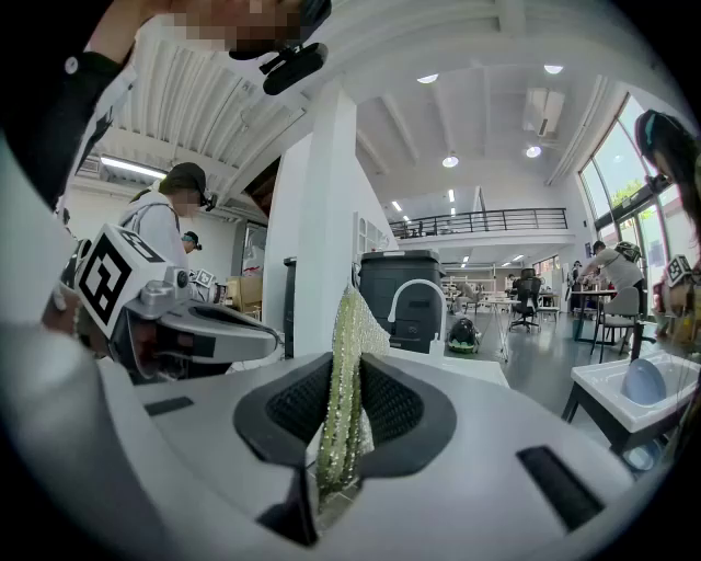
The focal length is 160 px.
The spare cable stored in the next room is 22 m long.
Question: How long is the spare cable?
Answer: The spare cable is 22 m long.

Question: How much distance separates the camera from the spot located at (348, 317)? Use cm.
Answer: Close to 11 cm.

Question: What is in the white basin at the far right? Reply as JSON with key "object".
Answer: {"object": "blue-grey round dish"}

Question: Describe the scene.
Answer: A gripper holds a sparkly green piece of material in a bright, white-walled indoor space with a high ceiling. Several people are around, some with head-mounted gear, and white cubes with black marker patterns are visible. Tables, chairs and a railed upper level are in the background.

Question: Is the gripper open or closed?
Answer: Closed on an item

